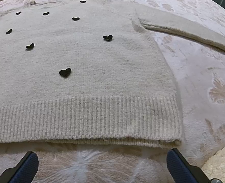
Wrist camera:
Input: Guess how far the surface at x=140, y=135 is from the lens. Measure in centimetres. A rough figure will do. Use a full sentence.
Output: The surface at x=140, y=135 appears at a camera distance of 20 cm.
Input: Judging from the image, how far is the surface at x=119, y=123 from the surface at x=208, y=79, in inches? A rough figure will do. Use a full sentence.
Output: The direct distance between the surface at x=119, y=123 and the surface at x=208, y=79 works out to 9 in.
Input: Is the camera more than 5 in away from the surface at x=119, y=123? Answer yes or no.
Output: yes
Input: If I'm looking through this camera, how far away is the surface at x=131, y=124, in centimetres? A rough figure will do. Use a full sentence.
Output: The range from the camera to the surface at x=131, y=124 is 21 cm.
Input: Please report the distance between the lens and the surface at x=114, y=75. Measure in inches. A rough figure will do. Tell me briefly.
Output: The surface at x=114, y=75 sits 10 in from the camera.
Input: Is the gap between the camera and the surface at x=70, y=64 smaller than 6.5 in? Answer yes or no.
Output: no
